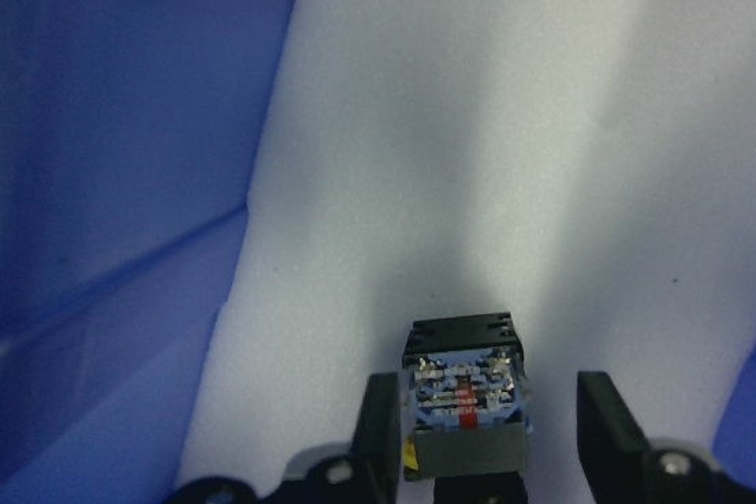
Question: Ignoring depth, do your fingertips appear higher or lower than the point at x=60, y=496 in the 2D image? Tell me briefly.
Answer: In the 2D image, the fingertips appear higher than the point at x=60, y=496.

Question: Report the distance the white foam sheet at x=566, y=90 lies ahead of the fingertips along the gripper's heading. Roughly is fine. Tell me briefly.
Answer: Approximately 5 centimeters.

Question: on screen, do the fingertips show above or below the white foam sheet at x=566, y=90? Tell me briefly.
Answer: In the photo, the fingertips are below the white foam sheet at x=566, y=90.

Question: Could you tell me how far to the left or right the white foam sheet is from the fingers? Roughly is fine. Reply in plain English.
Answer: 3 centimeters right to line up with the white foam sheet.

